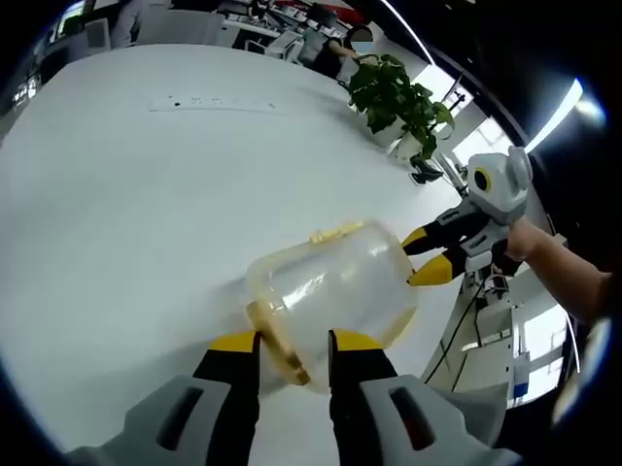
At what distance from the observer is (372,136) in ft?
1.958

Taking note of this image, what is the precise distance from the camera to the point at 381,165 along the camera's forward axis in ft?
1.684

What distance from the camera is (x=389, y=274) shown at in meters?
0.199

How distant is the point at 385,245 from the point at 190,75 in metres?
0.536

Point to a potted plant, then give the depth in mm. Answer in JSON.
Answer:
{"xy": [398, 87], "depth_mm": 422}

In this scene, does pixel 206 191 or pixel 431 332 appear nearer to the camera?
pixel 206 191

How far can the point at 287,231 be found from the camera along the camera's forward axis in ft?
0.808

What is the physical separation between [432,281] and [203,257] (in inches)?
9.06

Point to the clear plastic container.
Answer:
(330,286)

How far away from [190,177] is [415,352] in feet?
1.358

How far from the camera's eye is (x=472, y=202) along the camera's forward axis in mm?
205

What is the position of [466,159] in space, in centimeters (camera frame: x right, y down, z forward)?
(412.1, -191.7, 380.0)

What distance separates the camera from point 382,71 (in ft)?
1.366

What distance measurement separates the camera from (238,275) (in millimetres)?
191

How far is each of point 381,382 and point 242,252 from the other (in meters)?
0.178

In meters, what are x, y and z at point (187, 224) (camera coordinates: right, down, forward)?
(-0.119, -0.010, 0.185)

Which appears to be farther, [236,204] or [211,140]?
[211,140]

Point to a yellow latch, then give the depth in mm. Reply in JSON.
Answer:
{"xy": [275, 342], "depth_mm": 109}

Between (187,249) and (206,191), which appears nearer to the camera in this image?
(187,249)

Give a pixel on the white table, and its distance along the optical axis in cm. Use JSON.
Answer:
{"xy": [136, 184], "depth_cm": 16.8}

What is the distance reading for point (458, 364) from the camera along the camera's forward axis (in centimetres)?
156.7
